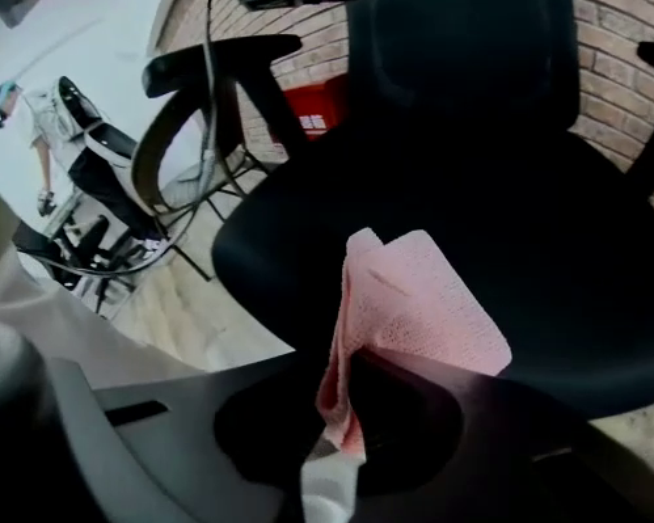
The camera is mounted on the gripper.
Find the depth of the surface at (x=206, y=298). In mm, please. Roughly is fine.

856 mm

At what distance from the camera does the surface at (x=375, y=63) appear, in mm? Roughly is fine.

281 mm

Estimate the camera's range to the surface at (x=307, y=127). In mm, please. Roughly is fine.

635 mm

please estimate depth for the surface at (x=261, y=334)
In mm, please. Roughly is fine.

667 mm

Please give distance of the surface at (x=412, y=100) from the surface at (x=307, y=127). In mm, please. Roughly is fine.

441 mm

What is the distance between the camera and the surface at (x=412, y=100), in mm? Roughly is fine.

311 mm

